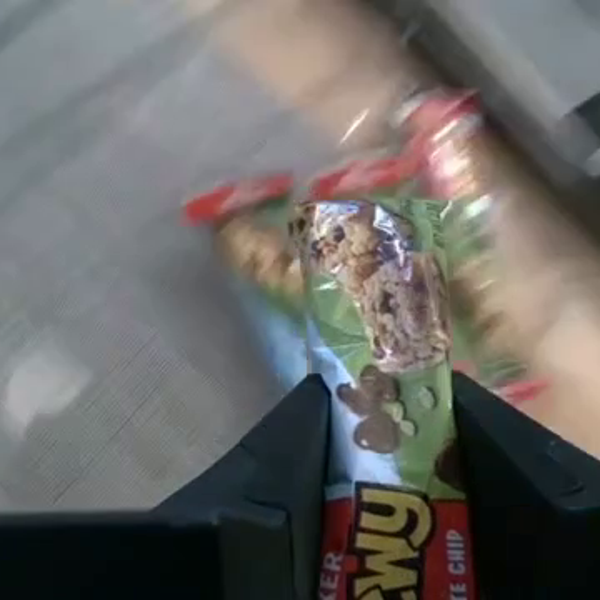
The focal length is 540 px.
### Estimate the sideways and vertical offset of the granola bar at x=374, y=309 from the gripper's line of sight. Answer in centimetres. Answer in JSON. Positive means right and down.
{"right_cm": -0.3, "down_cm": -2.2}

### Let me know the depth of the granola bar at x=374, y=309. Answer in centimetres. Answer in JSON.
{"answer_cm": 9.1}

